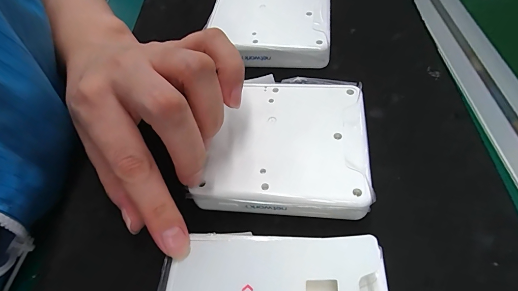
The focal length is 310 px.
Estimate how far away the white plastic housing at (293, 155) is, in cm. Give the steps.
Edge pixels: (188, 191), (374, 191)
True size ≈ 10.9 cm
Size in the image = 374 − 188 = 186 px
Distance from the camera = focal length × true size ÷ size in the image = 310 × 10.9 ÷ 186 = 18.2 cm
